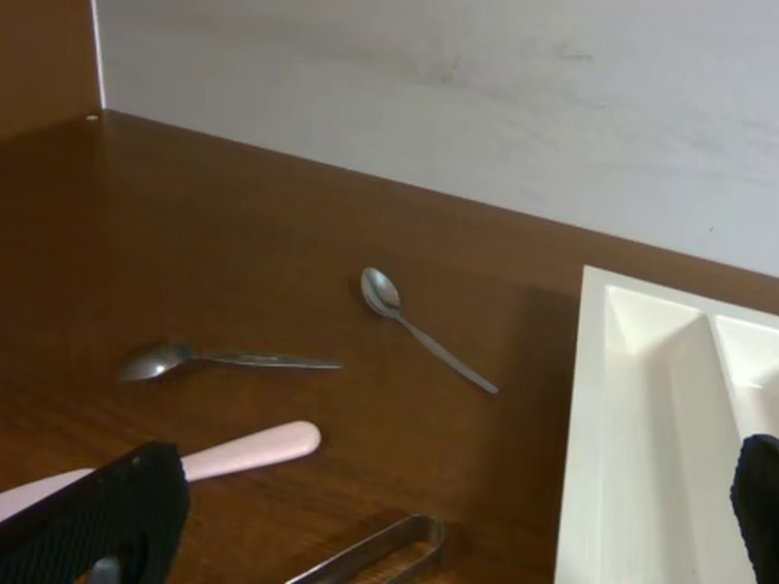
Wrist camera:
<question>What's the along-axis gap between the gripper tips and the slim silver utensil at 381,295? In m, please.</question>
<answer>0.31 m.</answer>
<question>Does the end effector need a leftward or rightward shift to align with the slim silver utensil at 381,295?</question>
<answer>Left.</answer>
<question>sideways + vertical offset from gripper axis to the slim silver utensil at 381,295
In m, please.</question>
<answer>0.06 m left and 0.14 m down.</answer>
